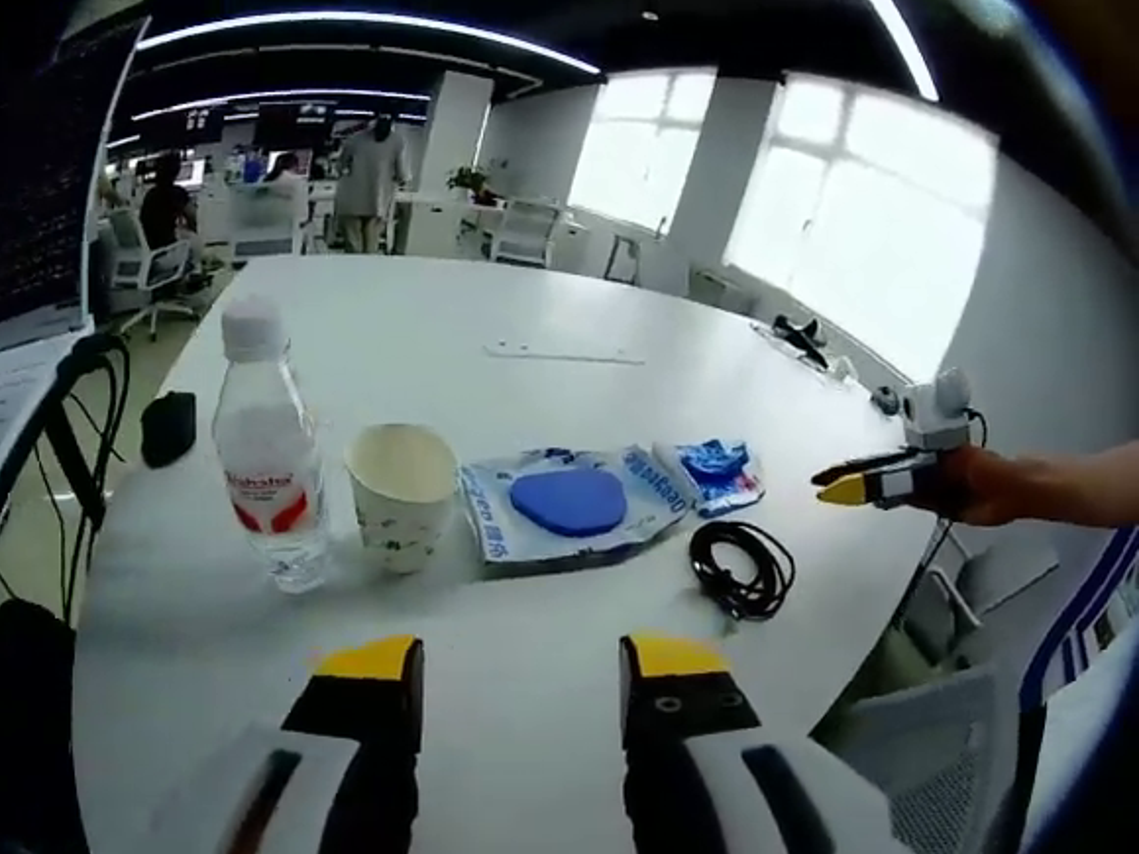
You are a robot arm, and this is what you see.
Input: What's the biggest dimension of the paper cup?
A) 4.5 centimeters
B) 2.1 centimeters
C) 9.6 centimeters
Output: C)
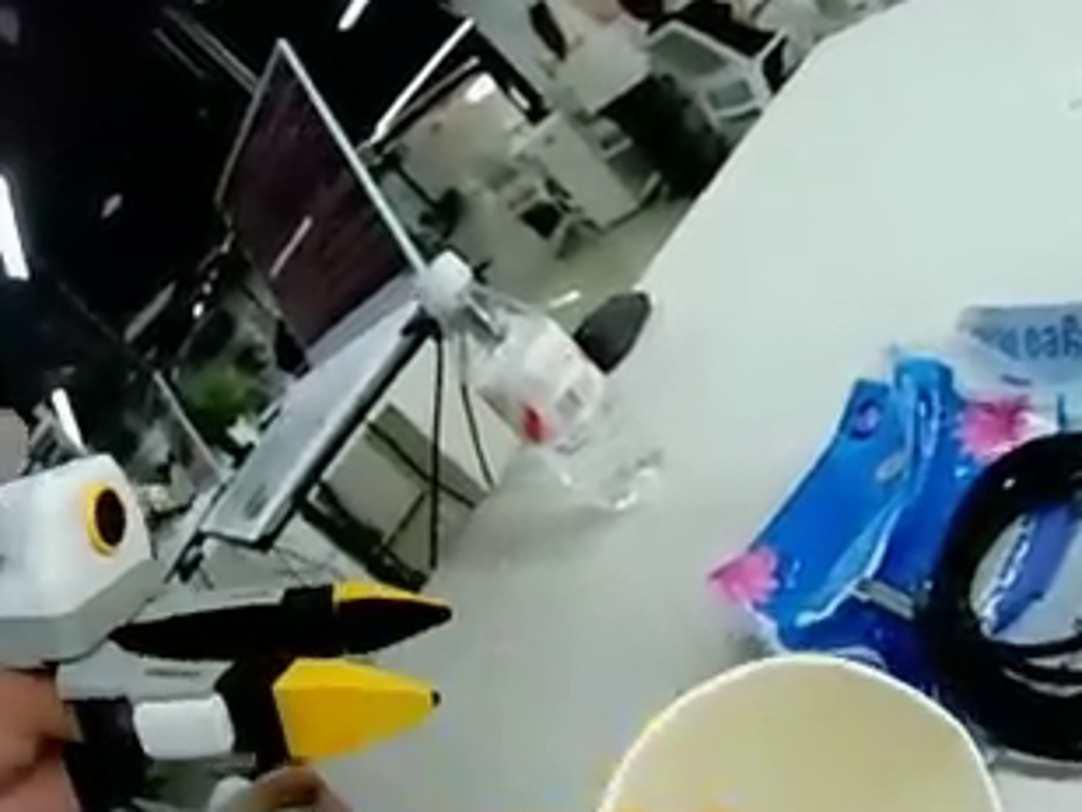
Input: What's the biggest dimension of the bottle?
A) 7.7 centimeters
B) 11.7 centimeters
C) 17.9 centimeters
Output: C)
